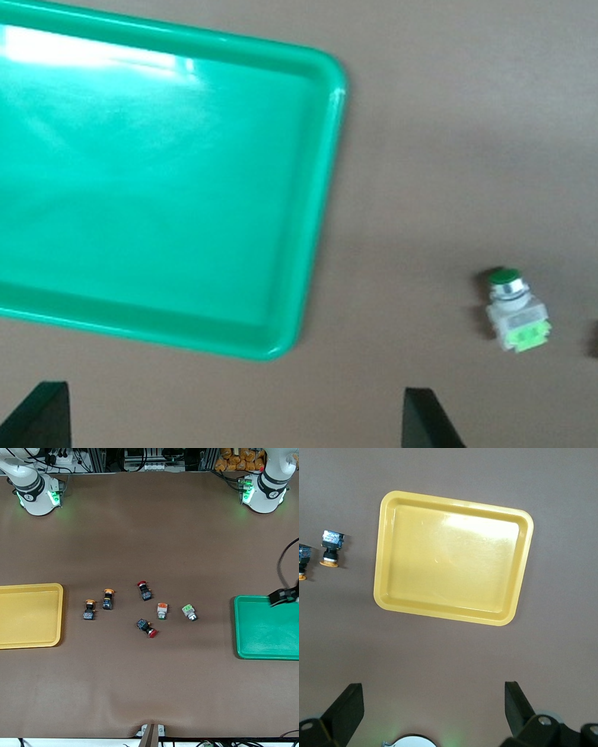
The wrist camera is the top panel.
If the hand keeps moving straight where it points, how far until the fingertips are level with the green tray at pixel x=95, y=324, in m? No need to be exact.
0.30

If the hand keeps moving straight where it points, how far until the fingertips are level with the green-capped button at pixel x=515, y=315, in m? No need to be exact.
0.29

